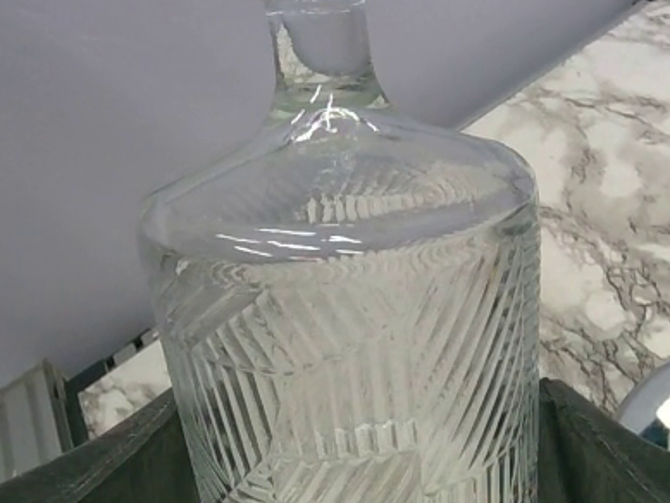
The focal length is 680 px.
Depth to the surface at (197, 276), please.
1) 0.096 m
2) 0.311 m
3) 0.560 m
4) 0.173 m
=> 1) 0.096 m
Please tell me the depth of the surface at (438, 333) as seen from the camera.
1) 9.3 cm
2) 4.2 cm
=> 1) 9.3 cm
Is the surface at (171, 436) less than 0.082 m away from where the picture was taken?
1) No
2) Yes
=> 1) No
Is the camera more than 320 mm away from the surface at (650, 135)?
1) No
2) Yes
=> 2) Yes
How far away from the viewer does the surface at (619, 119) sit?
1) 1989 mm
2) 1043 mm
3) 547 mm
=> 3) 547 mm
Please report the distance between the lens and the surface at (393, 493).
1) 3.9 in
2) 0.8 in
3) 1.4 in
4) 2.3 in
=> 1) 3.9 in
